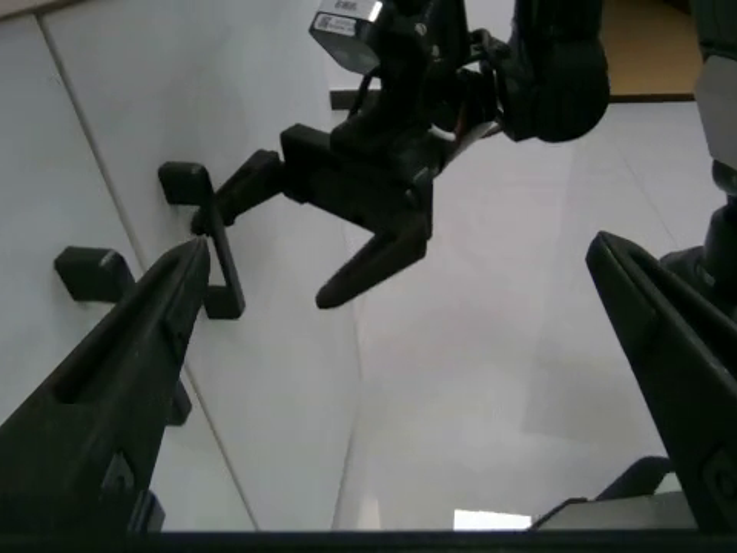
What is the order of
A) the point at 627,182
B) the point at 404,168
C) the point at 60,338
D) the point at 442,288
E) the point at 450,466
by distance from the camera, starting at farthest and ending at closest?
the point at 627,182 → the point at 442,288 → the point at 450,466 → the point at 404,168 → the point at 60,338

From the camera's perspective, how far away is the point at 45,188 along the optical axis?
0.191m

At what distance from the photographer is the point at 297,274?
51.5 centimetres

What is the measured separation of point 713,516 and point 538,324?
1066 millimetres

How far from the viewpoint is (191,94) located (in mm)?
298

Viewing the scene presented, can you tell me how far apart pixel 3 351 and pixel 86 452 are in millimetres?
134

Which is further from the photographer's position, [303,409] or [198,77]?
[303,409]

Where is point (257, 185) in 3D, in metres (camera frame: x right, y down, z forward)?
(-0.071, -0.057, 0.316)

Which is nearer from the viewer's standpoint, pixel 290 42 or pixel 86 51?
pixel 86 51

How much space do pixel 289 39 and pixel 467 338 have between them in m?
0.753

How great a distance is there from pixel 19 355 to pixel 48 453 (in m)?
0.136

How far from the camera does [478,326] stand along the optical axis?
110.1 centimetres

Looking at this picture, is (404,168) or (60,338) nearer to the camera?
(60,338)

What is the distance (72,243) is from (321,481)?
49.0 cm

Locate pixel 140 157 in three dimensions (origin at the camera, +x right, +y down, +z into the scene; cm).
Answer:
(-11.5, -6.0, 25.2)

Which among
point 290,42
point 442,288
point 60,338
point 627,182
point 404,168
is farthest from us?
point 627,182

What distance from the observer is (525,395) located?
955mm

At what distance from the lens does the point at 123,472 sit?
0.265ft

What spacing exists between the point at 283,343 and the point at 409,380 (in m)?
0.555

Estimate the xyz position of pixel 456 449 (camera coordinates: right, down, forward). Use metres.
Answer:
(0.153, 0.302, 0.870)

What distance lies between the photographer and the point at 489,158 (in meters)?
1.731

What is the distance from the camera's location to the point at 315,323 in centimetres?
58.2

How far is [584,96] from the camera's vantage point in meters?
0.340
